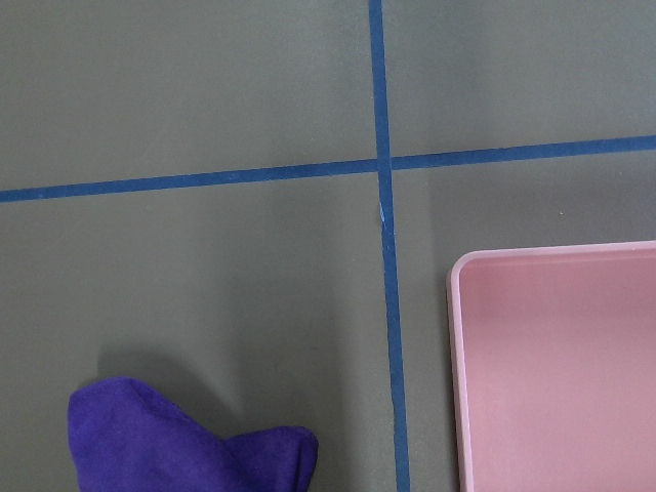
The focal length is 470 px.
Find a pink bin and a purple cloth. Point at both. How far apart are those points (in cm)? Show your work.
Pink bin: pixel (555, 323), depth ≈ 34.7 cm
Purple cloth: pixel (133, 443), depth ≈ 33.1 cm
Offset in the image plane ≈ 31.3 cm
Depth offset = 34.7 − 33.1 = 1.6 cm
Total distance = √(offset in the image plane² + depth offset²) = √(31.3² + 1.6²) = 31.3 cm
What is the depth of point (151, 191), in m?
0.39
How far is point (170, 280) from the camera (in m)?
0.39
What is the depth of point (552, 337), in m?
0.35
